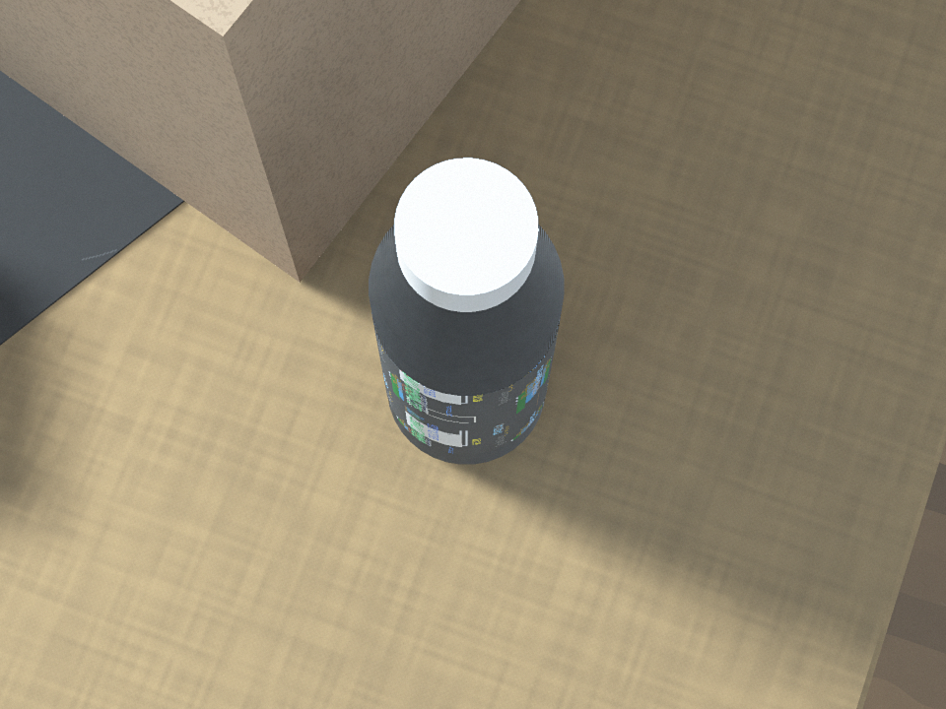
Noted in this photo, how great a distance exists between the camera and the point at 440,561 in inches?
19.83

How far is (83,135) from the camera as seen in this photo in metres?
0.533

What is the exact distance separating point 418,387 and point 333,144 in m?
0.075

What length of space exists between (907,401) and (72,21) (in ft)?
0.830

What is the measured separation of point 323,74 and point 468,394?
0.083 meters

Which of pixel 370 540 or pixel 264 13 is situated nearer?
pixel 264 13

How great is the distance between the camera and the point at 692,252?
52.6cm

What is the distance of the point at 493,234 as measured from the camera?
0.375 m

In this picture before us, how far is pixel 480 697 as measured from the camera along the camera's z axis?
49.4 cm

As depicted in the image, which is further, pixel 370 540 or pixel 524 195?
pixel 370 540

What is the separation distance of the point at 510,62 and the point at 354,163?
0.236 ft

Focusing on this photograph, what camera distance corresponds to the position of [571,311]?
52.2 centimetres

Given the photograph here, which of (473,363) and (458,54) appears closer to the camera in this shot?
(473,363)

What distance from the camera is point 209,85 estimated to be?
1.302ft

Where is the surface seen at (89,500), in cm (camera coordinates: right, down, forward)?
(-10.8, 4.1, 50.8)

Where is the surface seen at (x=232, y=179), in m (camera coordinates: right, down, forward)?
(-0.062, -0.045, 0.463)

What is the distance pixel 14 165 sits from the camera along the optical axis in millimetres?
531

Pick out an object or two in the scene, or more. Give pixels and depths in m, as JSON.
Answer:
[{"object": "bottle", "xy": [466, 311], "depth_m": 0.385}]
